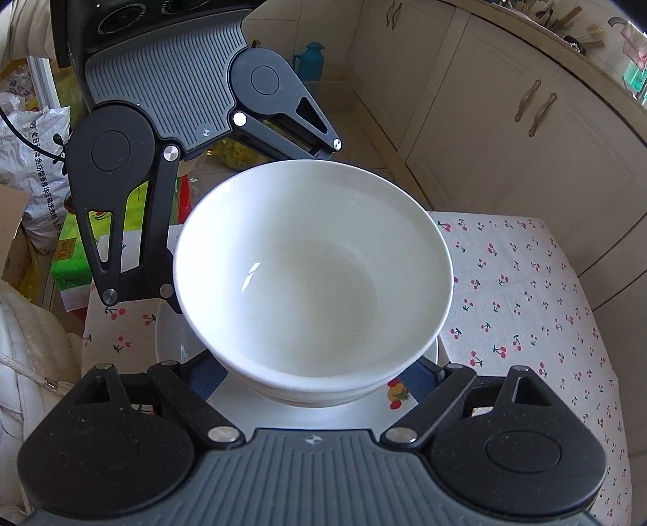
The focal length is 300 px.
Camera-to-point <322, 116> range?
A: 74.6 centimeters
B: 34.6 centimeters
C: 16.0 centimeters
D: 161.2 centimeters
C
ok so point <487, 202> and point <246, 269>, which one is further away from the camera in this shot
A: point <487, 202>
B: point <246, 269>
A
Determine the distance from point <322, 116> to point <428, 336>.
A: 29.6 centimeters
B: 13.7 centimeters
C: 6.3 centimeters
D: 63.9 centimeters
B
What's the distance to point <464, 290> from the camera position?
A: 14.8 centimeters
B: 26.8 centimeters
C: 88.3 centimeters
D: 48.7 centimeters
B
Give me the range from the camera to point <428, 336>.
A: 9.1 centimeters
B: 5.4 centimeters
A
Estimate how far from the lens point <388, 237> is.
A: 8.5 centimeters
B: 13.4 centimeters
B
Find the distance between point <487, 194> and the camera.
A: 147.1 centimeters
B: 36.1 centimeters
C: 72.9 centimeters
C
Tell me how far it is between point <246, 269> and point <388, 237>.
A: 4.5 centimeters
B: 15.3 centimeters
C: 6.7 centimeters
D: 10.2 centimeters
C
